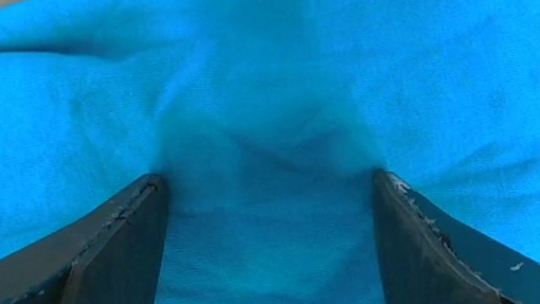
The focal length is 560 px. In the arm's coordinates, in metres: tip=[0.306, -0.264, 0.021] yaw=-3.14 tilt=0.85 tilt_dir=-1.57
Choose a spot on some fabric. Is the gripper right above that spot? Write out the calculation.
Fabric: pixel (497, 38)
Spot straight below the gripper: (267, 187)
Offset right in the picture ≈ 0.057 m
Offset up in the picture ≈ 0.037 m
Picture right, in the arm's axes = (cos(yaw), sin(yaw)) = (cos(-3.14), sin(-3.14)) = (-1.000, -0.002)
Picture up, in the arm's axes = (-sin(yaw), cos(yaw)) = (0.002, -1.000)
Move = offset right × picture right + offset up × picture up = 0.057 × (-1.000, -0.002) + 0.037 × (0.002, -1.000) = (-0.057, -0.037) m
New position = tip + move = (0.306, -0.264) + (-0.057, -0.037) = (0.249, -0.301) m
Distance to move = √((-0.057)² + (-0.037)²) = 0.068 m
Lined up (within 0.02 m)? 0.068 ≥ 0.02, so no
